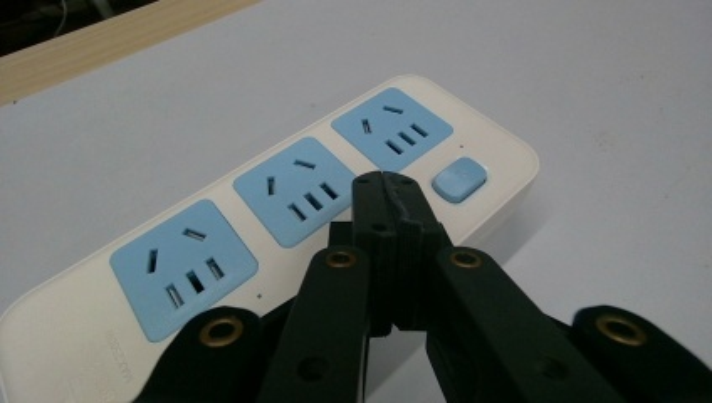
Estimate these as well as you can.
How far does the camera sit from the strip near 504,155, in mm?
127
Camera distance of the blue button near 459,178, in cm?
11.9
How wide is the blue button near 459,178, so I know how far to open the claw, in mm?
12
